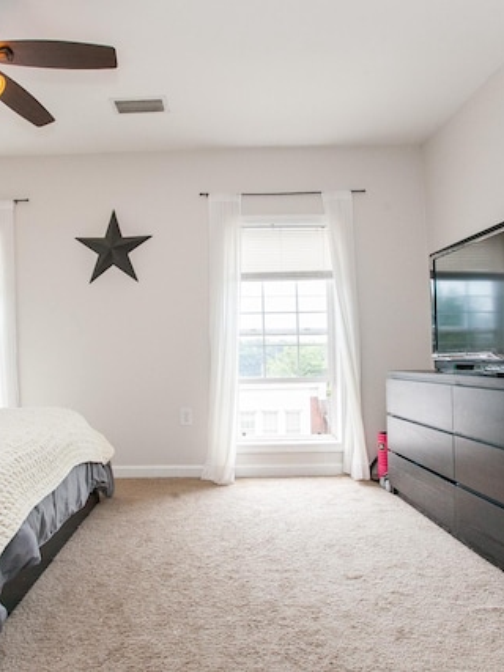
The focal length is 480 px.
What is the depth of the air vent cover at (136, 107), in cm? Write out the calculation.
Opposite edges: (114, 107), (165, 105)
True size ≈ 32.1 cm
Apparent size = √((165 - 114)² + (107 - 105)²) = 51 px
Distance = focal length × true size / apparent size = 480 × 32.1 / 51 = 302.1 cm
